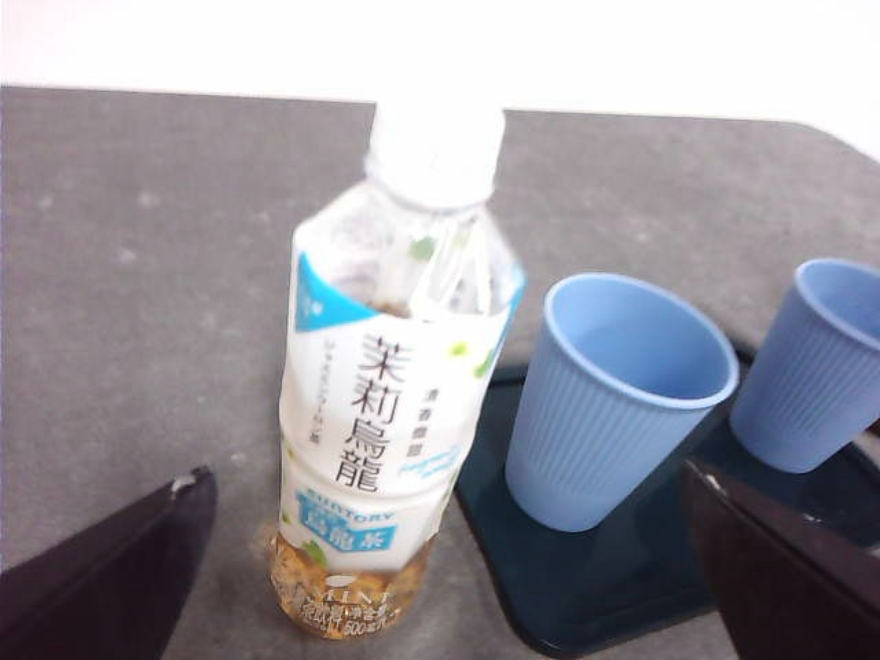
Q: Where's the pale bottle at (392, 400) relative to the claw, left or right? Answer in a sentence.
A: To center on the pale bottle at (392, 400), the arm must translate left.
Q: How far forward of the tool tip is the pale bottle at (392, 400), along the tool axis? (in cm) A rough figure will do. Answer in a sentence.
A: In the pointing direction, the distance still to close between the jaws and the pale bottle at (392, 400) is 4 centimeters.
